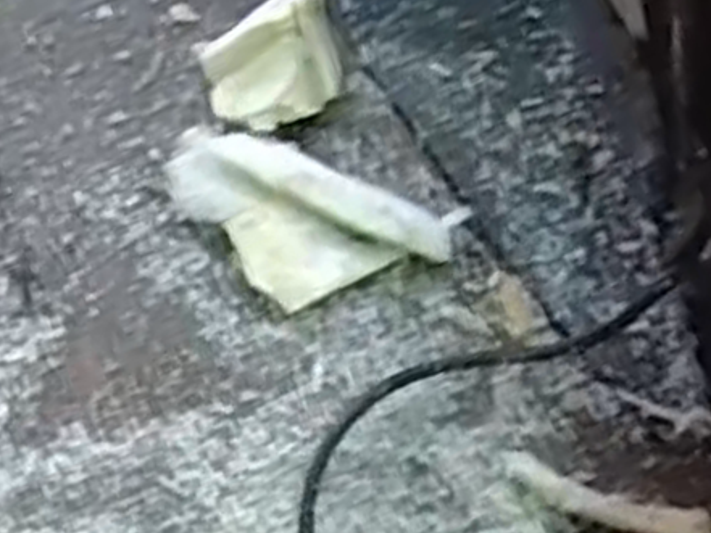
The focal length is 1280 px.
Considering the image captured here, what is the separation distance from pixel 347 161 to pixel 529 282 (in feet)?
0.318

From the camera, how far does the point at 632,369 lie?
531 mm

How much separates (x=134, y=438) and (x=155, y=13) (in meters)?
0.207

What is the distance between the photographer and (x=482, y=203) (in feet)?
1.829

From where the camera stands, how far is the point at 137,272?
547 mm

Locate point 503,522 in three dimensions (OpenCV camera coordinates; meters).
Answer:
(0.058, 0.101, 0.504)

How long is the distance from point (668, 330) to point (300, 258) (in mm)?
155

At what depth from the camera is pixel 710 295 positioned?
20.73 inches

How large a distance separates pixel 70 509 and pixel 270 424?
87mm

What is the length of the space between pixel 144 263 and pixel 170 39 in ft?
0.372

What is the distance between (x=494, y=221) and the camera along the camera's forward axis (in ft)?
1.825

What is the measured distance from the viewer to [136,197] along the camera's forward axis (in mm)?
561

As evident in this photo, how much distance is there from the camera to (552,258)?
54.9 cm

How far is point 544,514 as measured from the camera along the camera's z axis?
19.84 inches

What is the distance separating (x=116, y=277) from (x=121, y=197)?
0.038m

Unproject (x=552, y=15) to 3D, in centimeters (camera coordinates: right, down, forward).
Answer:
(8.8, -11.3, 59.0)

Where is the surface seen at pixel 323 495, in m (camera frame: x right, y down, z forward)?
(-0.013, 0.091, 0.508)

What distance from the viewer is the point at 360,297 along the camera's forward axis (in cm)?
54.1
